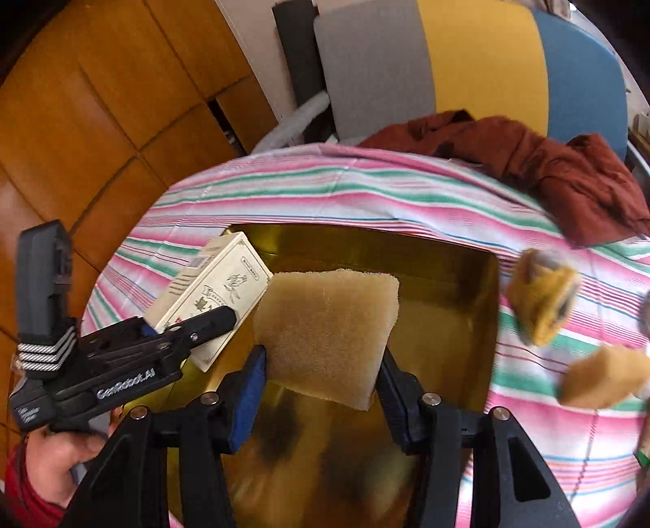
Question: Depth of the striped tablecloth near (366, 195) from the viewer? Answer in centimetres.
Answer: about 28.8 centimetres

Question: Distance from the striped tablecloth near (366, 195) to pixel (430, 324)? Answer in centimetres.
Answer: about 17.7 centimetres

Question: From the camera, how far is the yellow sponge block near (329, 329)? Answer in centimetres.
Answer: about 9.5 centimetres

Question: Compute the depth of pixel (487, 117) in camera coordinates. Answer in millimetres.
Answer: about 237 millimetres

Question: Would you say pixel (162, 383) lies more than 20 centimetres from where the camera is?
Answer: no

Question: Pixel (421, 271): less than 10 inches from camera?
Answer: yes

